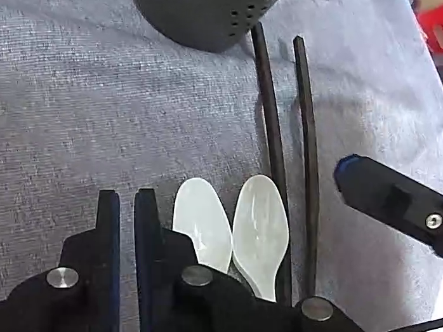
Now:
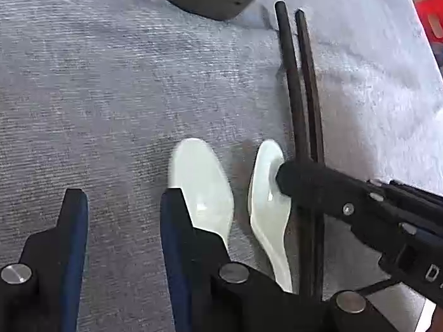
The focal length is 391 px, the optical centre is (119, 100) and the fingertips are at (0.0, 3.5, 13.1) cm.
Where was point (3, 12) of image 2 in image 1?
out of view
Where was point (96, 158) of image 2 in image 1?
[87, 198]
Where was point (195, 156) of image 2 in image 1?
[197, 196]
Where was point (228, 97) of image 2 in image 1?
[223, 132]
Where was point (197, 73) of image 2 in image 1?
[191, 109]
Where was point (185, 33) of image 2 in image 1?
[178, 68]
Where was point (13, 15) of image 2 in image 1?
[3, 55]
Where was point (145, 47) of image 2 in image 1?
[136, 84]
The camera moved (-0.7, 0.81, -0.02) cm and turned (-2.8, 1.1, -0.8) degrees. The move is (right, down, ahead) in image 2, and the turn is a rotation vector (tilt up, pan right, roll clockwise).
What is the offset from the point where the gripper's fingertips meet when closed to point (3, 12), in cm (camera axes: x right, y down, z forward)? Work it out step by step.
In image 1: out of view, so can't triangulate
Depth by eye ≈ 15.1 cm
Right of the camera ≈ -4.7 cm
Down from the camera ≈ -3.6 cm
Offset = (right, down, depth) - fingertips = (-4.7, -3.6, 15.1) - (0.0, 3.5, 13.1) = (-4.7, -7.1, 2.0) cm
Would the fingertips close on that exact spot? no
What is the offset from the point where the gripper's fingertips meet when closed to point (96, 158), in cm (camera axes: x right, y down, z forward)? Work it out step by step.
In image 1: (87, 198)
Lens distortion: too large to triangulate
Depth by eye ≈ 14.0 cm
Right of the camera = (x - centre x) * depth / focal length = (96 - 119) * 14.0 / 391 = -0.8 cm
Down from the camera = (y - centre y) * depth / focal length = (158 - 100) * 14.0 / 391 = 2.1 cm
Offset = (right, down, depth) - fingertips = (-0.8, 2.1, 14.0) - (0.0, 3.5, 13.1) = (-0.8, -1.4, 0.9) cm
Would the fingertips close on that exact spot? maybe
